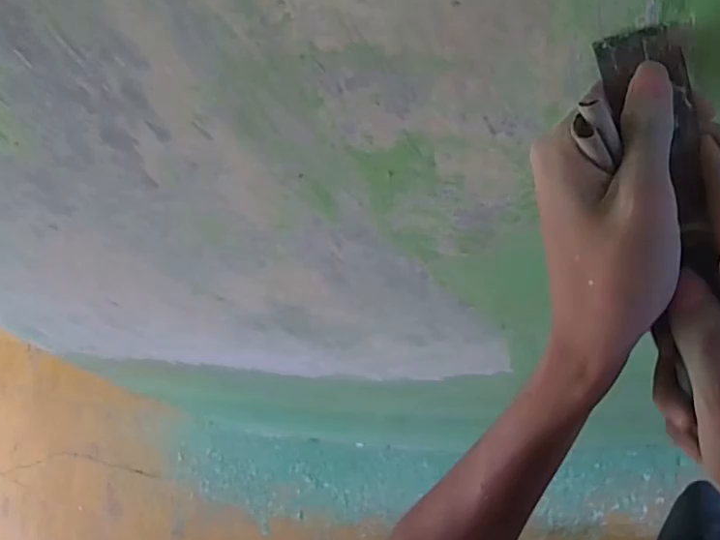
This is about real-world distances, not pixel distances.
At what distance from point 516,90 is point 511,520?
9.11 inches

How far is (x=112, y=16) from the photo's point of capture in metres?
0.26

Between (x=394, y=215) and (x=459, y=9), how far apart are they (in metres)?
0.18

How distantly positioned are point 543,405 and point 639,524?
1300 mm

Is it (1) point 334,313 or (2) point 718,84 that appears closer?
(2) point 718,84

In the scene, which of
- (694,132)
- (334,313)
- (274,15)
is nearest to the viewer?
(694,132)

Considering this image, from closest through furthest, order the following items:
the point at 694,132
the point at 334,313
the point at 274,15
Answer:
the point at 694,132, the point at 274,15, the point at 334,313

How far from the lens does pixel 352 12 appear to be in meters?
0.24

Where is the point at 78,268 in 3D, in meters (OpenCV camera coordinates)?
(-0.327, 0.005, 0.633)

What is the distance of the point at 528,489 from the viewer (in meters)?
0.29

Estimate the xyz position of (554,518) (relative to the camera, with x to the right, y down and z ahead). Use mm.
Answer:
(452, 632, 1338)

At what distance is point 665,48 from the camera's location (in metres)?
0.21

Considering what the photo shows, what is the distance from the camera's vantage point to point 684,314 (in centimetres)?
21.2

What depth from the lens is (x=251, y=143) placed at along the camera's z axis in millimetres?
342

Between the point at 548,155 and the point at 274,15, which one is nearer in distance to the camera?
the point at 548,155

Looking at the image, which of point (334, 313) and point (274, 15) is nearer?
point (274, 15)

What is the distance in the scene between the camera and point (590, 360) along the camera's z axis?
0.23 meters

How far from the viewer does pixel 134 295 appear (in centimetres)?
67.7

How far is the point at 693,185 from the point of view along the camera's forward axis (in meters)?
0.22

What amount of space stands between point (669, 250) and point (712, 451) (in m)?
0.09

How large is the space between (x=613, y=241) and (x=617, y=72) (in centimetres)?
7.5

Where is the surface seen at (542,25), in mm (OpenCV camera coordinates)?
(73, -102, 225)

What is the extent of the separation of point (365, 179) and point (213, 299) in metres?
0.33
